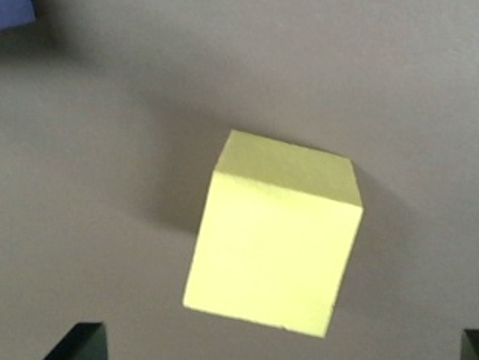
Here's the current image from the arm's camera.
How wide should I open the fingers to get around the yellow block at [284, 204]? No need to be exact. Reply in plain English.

The yellow block at [284, 204] measures 0.06 metres across.

